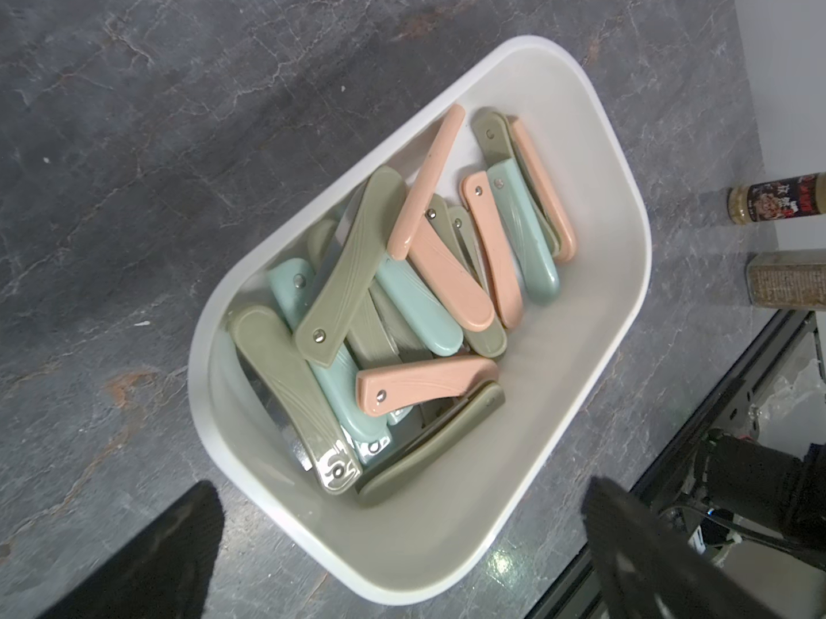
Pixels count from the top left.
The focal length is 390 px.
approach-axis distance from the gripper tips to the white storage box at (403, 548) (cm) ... 4
